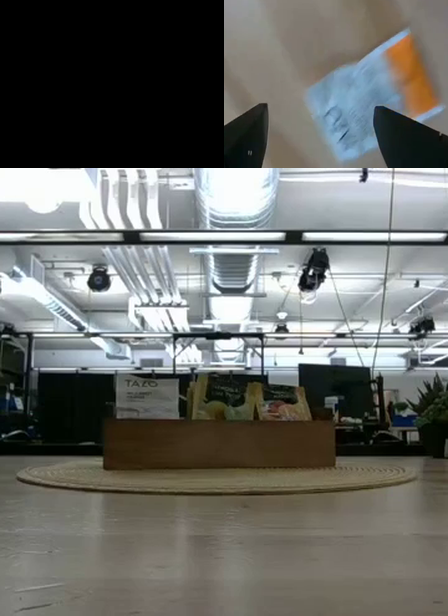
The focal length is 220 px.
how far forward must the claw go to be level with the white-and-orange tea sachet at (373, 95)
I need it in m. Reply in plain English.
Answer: About 0.042 metres, forward only.
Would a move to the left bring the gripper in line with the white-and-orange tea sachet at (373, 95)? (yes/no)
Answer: No
